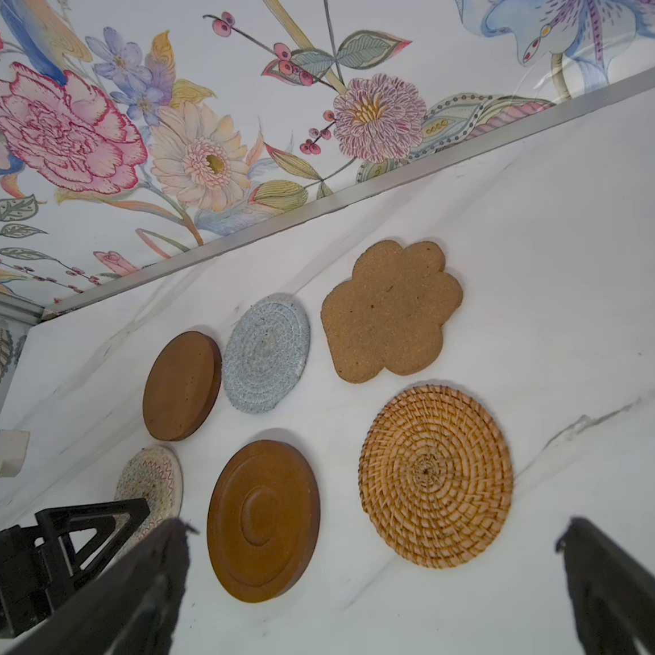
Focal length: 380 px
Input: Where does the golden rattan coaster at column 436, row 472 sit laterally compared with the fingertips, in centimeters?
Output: right 4
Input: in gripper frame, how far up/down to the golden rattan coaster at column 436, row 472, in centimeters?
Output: down 10
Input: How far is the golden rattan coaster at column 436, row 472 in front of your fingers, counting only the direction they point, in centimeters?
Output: 12
